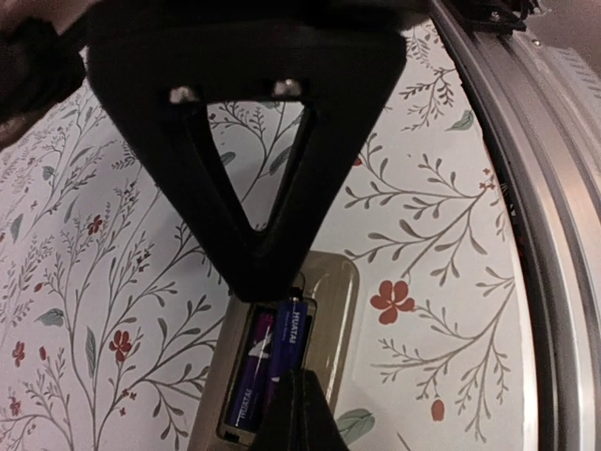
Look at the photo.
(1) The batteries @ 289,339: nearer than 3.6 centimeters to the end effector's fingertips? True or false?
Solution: True.
